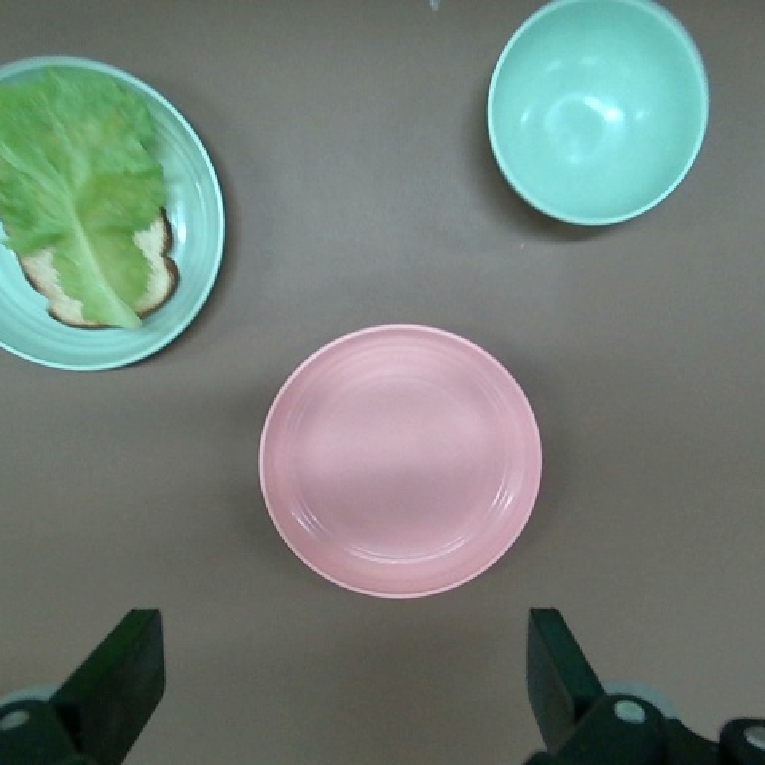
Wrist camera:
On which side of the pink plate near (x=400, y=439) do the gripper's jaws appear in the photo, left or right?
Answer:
left
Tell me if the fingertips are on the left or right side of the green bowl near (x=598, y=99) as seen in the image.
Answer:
left
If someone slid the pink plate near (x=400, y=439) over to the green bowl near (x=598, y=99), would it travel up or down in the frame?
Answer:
up
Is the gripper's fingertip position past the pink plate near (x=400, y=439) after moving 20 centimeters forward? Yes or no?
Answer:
no
